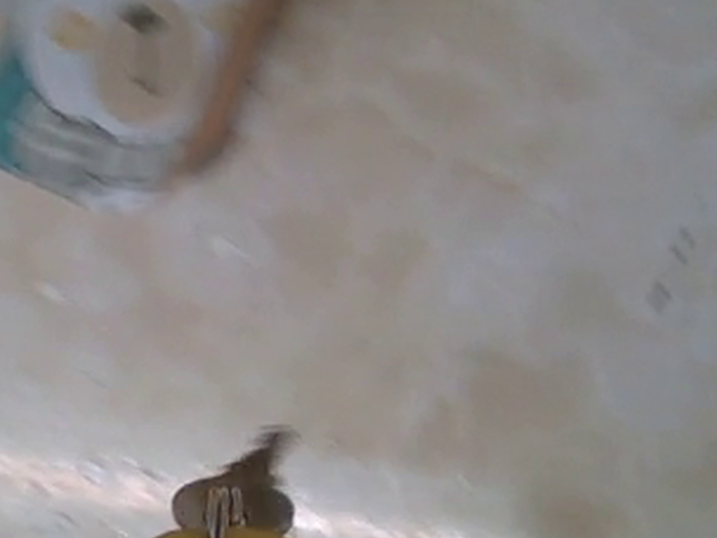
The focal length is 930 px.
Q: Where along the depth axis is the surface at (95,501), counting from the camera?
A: 26.9 centimetres.
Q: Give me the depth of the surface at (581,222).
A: Roughly 24.9 centimetres from the viewpoint.
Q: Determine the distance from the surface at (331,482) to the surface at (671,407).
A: roughly 9.1 centimetres
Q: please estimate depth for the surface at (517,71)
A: The camera is 24.4 centimetres from the surface at (517,71).
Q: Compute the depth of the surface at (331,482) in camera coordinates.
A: The surface at (331,482) sits about 26.4 centimetres away.
